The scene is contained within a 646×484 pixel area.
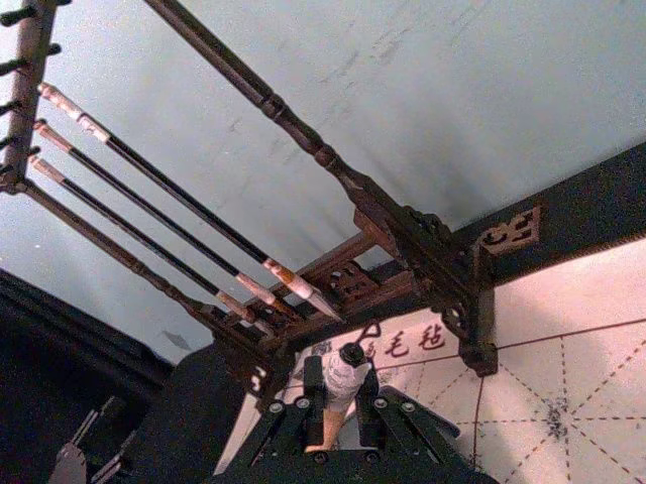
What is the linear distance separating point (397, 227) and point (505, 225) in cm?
12.8

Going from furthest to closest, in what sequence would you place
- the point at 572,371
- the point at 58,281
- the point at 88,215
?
the point at 58,281 > the point at 88,215 > the point at 572,371

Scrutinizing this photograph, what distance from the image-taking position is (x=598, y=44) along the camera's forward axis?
245 mm

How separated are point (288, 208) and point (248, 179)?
0.052 meters

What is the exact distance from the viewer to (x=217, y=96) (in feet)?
1.189

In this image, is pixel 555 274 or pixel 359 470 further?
pixel 555 274

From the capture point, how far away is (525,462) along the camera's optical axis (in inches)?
7.70

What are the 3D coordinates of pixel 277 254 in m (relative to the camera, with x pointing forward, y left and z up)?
(0.511, 0.056, -0.016)

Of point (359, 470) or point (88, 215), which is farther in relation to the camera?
point (88, 215)

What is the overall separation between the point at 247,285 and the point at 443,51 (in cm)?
22.9

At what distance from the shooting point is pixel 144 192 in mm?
501

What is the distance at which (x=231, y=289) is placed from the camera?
60.7 centimetres

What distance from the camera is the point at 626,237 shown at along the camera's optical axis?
0.231m

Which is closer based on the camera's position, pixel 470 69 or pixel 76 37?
pixel 470 69

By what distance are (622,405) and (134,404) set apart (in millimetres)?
967

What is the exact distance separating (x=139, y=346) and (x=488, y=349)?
2.924 ft

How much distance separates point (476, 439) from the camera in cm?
22.3

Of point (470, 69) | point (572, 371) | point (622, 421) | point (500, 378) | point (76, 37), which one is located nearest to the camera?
point (622, 421)

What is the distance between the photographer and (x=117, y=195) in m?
0.530

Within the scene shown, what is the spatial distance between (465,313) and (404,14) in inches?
8.02

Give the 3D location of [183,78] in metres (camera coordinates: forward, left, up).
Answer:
(0.359, 0.125, 0.150)

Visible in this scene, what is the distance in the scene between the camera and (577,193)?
0.286m

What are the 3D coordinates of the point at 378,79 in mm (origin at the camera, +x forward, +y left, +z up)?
(304, -44, 125)
